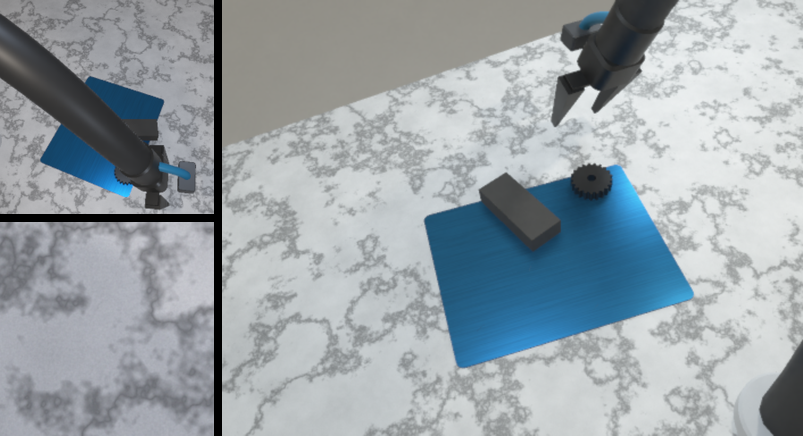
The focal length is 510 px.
Q: From the viewpoint of this shot, is the surface at <43, 355> under 9 cm away?
A: no
Q: From the viewpoint of this shot, is the surface at <120, 421> under 20 cm away?
A: yes
Q: From the viewpoint of this shot, is the surface at <87, 326> under 30 cm away?
A: yes
Q: From the viewpoint of this shot, is the surface at <34, 430> under 6 cm away?
A: no
Q: From the viewpoint of this shot, is the surface at <75, 251> under 8.2 cm away?
A: no
